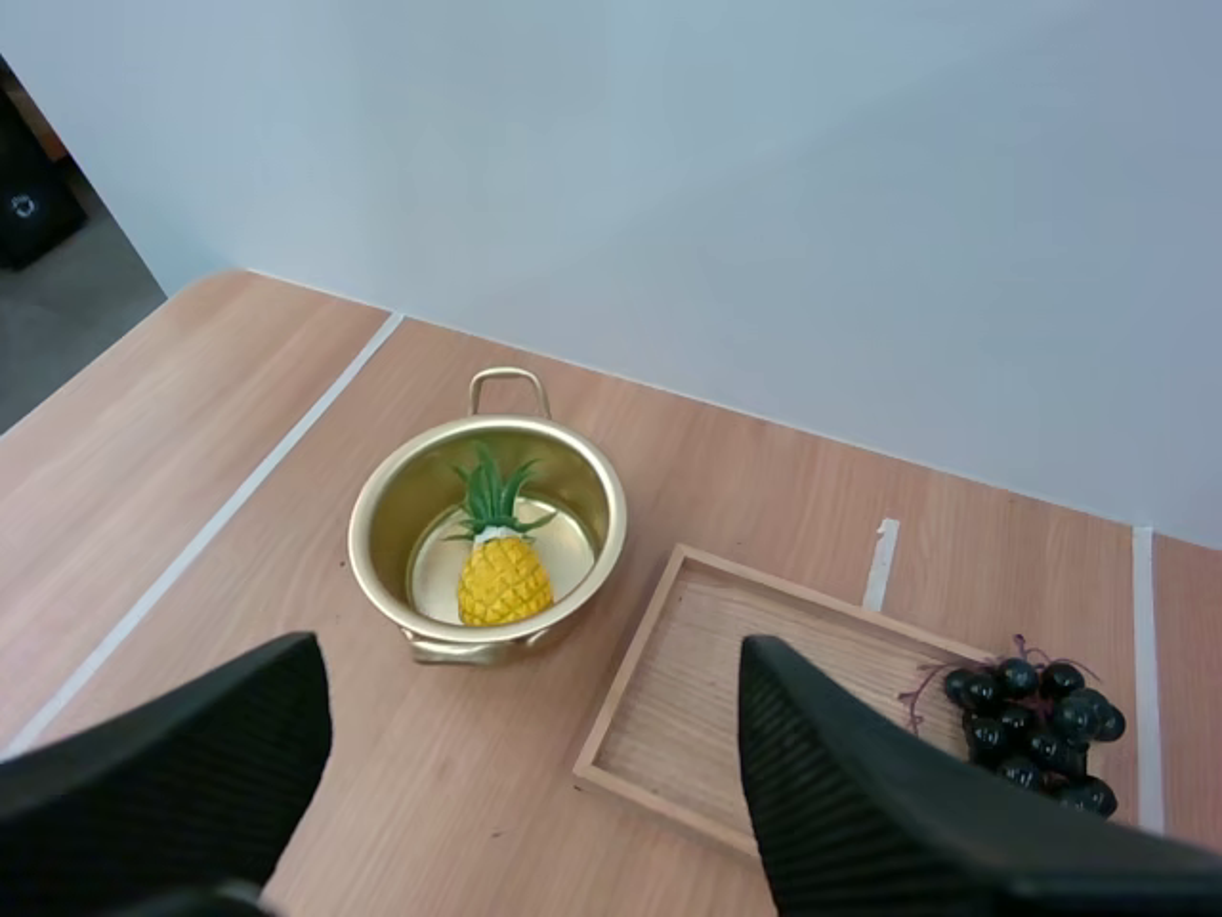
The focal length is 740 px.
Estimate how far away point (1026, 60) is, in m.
0.333
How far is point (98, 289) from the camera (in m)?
1.858
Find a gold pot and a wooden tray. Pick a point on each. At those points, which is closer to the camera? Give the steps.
Gold pot: pixel (405, 514), depth ≈ 49.0 cm
Wooden tray: pixel (659, 749), depth ≈ 41.8 cm
Depths: 41.8 < 49.0
Answer: wooden tray
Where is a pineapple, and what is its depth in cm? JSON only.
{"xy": [503, 587], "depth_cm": 43.0}
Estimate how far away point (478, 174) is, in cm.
51.6
